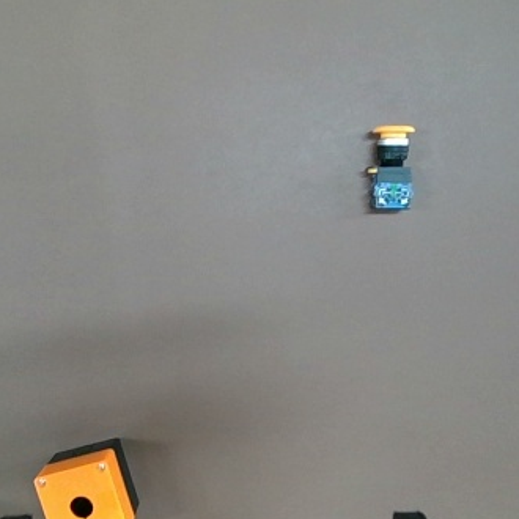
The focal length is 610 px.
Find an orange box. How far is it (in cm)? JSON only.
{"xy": [87, 496], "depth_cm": 56.6}
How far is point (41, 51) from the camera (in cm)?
57.3
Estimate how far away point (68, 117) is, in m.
0.581
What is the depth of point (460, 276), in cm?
60.5
